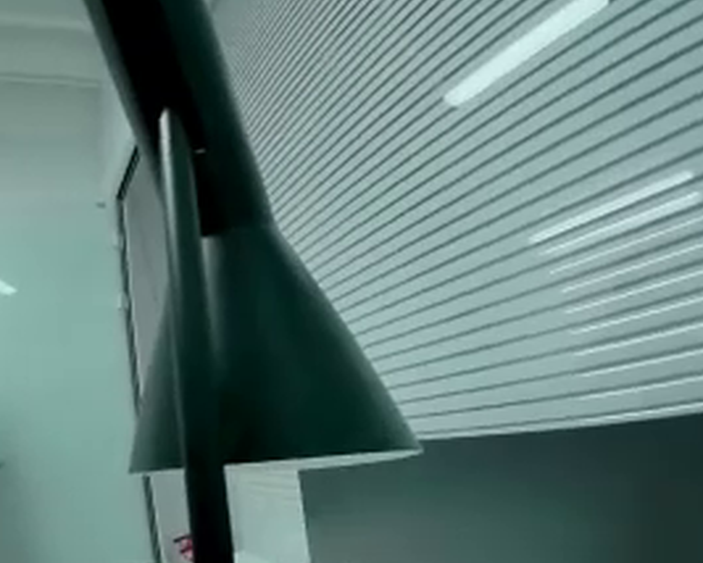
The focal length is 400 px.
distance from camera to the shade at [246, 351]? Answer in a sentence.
The estimated depth of the shade at [246, 351] from the camera is 12 centimetres.
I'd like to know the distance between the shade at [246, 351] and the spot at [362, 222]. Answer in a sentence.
Measured point to point, the shade at [246, 351] and the spot at [362, 222] are 52 centimetres apart.
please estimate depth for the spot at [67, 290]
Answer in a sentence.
The spot at [67, 290] lies at roughly 159 centimetres from the camera.
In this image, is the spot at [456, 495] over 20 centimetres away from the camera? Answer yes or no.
Yes
